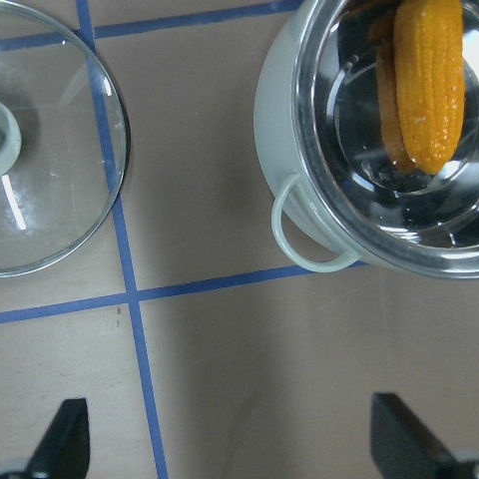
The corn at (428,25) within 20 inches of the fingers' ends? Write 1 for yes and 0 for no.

1

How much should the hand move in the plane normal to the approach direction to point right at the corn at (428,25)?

right by 6.2 inches and up by 7.6 inches

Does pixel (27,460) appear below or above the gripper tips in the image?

below

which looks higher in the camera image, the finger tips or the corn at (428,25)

the corn at (428,25)

